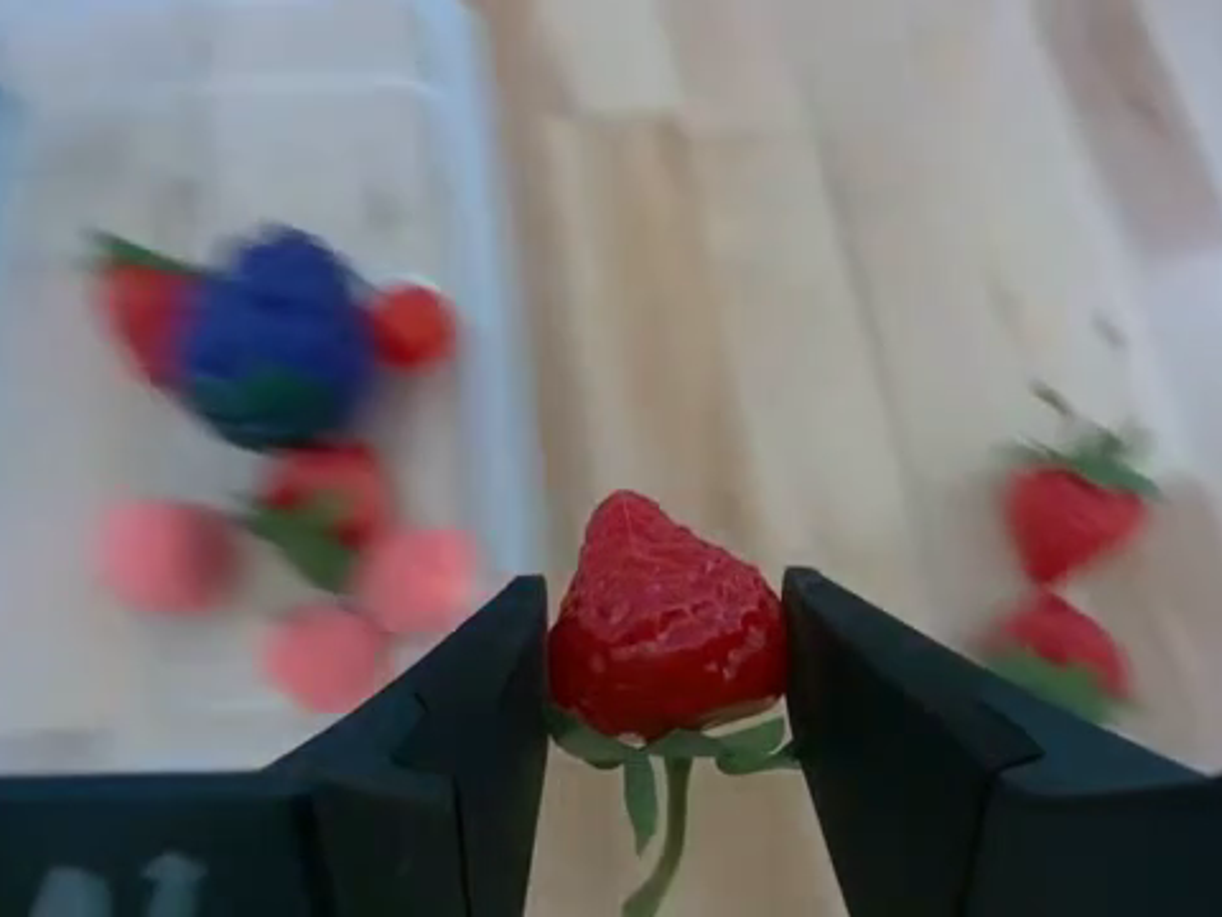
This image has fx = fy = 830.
If the arm swaps the places of the red strawberry near (670, 632) and the pink fruit near (327, 653), which way does the red strawberry near (670, 632) travel in the image, left or right?
Options: left | right
-> left
Which would be the incorrect pick if the instruction was 'take the one on the right in this view', the red strawberry near (670, 632) or the pink fruit near (327, 653)?
Options: the red strawberry | the pink fruit
-> the pink fruit
If they were matching objects, which would take up fewer pixels in this wrist-camera shot, the red strawberry near (670, 632) or the pink fruit near (327, 653)?
Options: the pink fruit | the red strawberry
-> the pink fruit
